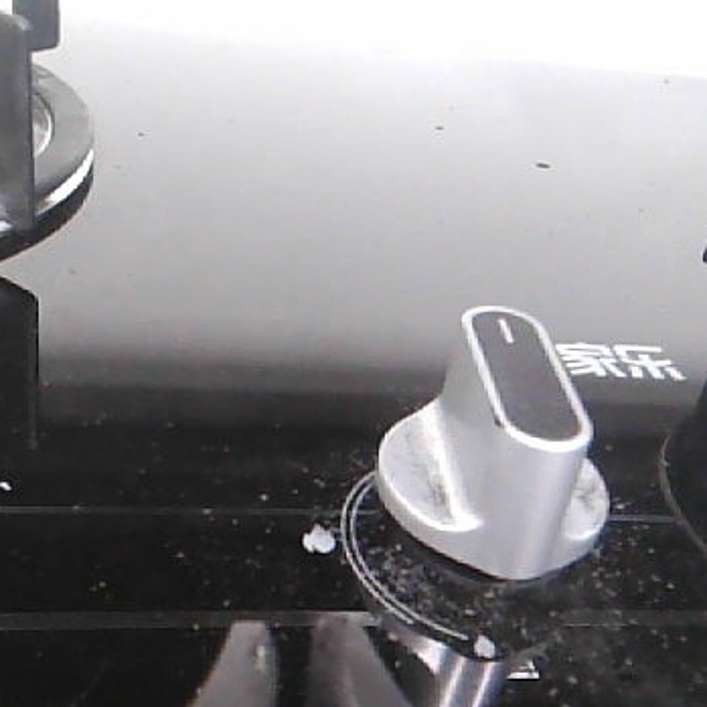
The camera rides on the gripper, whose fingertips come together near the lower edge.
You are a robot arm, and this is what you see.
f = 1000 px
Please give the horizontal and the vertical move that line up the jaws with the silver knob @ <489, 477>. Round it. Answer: 0.03m to the right / 0.00m up.
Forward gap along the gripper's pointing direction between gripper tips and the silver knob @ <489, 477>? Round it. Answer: Approximately 0.06m.
